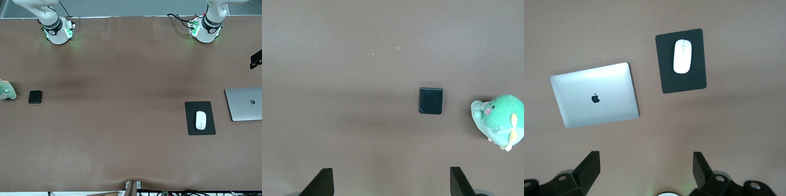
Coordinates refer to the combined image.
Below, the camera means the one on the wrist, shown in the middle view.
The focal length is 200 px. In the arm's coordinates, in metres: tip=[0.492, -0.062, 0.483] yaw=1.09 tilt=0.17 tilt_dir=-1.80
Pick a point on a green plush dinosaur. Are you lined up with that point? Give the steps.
Green plush dinosaur: pixel (501, 120)
Where the gripper would land: (424, 94)
Error right in the image ≈ 0.185 m
Error up in the image ≈ -0.039 m
Image right, in the arm's axes = (cos(yaw), sin(yaw)) = (cos(1.09), sin(1.09)) = (0.462, 0.887)
Image up, in the arm's axes = (-sin(yaw), cos(yaw)) = (-0.887, 0.462)
Move = error right * image right + error up * image up = 0.185 * (0.462, 0.887) + (-0.039) * (-0.887, 0.462) = (0.120, 0.146) m
Target = tip + move = (0.492, -0.062) + (0.120, 0.146) = (0.612, 0.084) m
Distance to move = sqrt(0.120^2 + 0.146^2) = 0.189 m
Lined up (within 0.02 m)? 0.189 >= 0.02, so no
